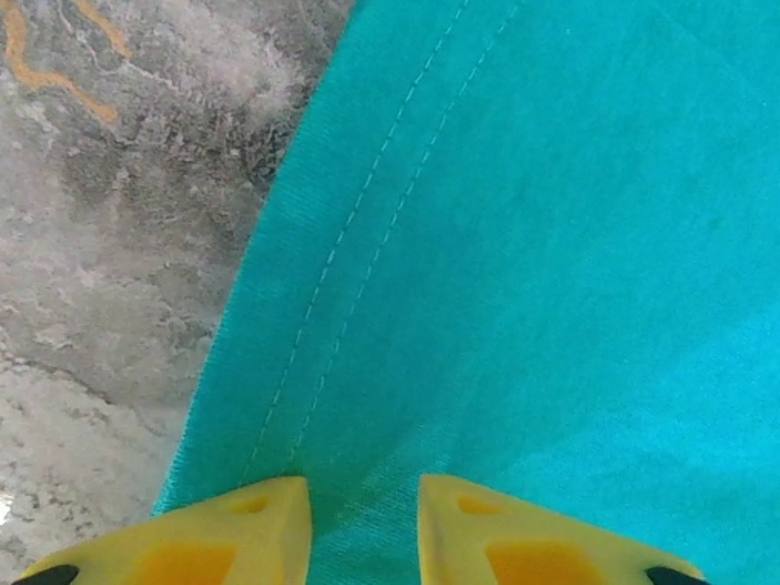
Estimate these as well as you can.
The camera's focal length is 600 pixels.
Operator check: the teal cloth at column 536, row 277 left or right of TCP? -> The teal cloth at column 536, row 277? right.
